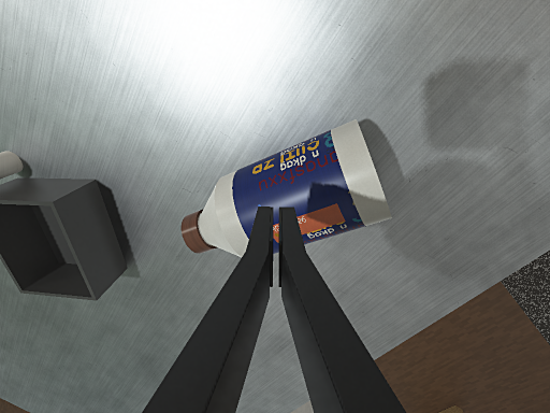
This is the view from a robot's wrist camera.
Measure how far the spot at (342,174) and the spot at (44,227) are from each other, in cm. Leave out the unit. 29
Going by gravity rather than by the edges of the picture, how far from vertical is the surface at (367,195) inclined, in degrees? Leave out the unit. 89
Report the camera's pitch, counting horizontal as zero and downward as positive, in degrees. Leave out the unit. 61
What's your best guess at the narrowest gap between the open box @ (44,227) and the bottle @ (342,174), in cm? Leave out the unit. 9
